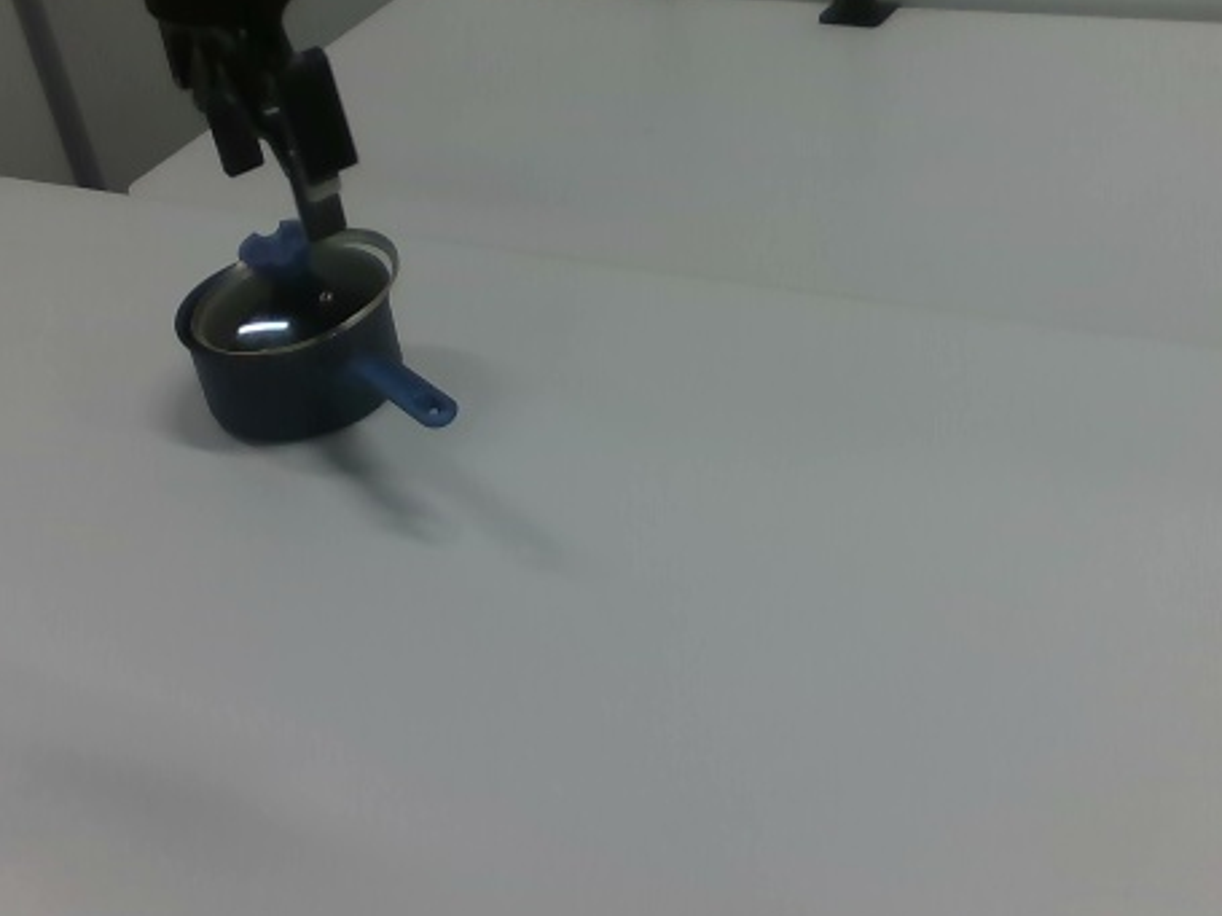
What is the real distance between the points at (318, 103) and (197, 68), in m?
0.09
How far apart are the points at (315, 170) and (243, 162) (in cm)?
12.6
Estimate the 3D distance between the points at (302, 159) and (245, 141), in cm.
12.2
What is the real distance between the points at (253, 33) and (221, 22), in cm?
1.6
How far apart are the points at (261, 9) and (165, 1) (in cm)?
4.4
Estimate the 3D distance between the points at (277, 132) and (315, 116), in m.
0.03
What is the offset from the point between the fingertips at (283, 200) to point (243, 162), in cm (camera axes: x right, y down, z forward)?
-2.7, -2.3, 2.6
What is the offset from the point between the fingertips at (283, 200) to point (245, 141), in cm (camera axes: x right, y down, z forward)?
-2.4, -3.4, 2.1
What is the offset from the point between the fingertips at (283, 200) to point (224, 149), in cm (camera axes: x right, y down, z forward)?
-3.5, -2.8, 1.5
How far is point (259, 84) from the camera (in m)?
0.77
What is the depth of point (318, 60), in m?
0.75
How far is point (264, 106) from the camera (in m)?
0.79
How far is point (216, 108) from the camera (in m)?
0.85
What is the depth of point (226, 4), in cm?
74.5
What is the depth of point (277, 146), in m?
0.78
